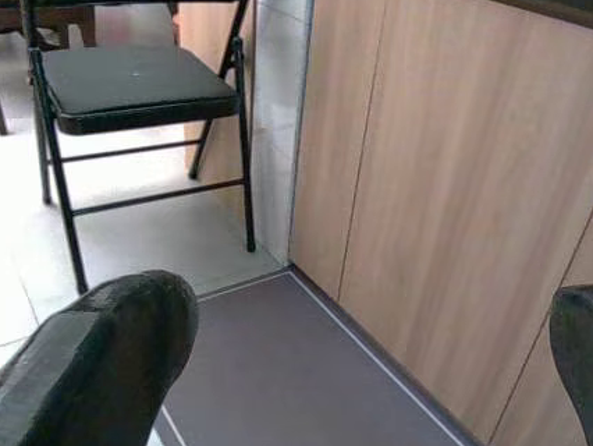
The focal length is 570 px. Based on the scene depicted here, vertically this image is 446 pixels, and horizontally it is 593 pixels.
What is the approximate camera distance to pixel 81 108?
3.690ft

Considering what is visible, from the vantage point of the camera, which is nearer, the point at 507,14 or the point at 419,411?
the point at 507,14

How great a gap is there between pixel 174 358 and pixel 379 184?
991 mm

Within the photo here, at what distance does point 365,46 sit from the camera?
1.02 metres

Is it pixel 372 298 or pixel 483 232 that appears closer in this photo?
pixel 483 232

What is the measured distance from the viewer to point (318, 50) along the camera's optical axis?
1.14 m

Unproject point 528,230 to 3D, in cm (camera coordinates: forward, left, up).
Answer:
(80.3, -33.5, -1.1)

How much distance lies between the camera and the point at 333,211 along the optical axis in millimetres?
1223

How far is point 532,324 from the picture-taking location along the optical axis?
82.9 cm

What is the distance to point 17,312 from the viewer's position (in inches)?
44.80

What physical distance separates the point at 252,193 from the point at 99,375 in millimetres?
1446

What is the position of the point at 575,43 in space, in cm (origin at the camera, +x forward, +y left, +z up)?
(69.6, -34.7, 22.2)

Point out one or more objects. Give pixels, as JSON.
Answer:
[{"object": "black folding chair", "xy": [130, 71]}]

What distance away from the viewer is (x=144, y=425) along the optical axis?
0.08 metres

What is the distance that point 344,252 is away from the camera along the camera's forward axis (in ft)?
4.00

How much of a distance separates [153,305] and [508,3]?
0.82 meters

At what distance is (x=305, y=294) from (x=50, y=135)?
63.0 centimetres

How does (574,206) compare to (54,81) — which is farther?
(54,81)
